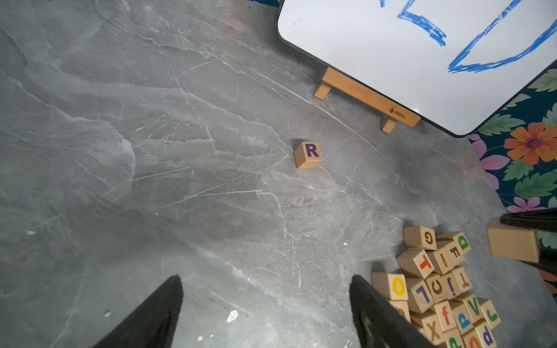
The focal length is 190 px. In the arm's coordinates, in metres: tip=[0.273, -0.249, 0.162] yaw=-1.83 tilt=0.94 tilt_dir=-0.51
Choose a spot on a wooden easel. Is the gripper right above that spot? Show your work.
Wooden easel: pixel (333, 79)
Spot straight below the gripper: (227, 276)
Error right in the picture ≈ 0.144 m
Error up in the picture ≈ 0.278 m
Picture right, in the arm's axes = (cos(yaw), sin(yaw)) = (cos(-1.83), sin(-1.83)) = (-0.256, -0.967)
Picture up, in the arm's axes = (-sin(yaw), cos(yaw)) = (0.967, -0.256)
Move = error right × picture right + error up × picture up = 0.144 × (-0.256, -0.967) + 0.278 × (0.967, -0.256) = (0.232, -0.210) m
Goal = tip + move = (0.273, -0.249) + (0.232, -0.210) = (0.505, -0.459) m
Length of the move = √(0.232² + (-0.210)²) = 0.313 m
Lined up (within 0.02 m)? 0.313 ≥ 0.02, so no
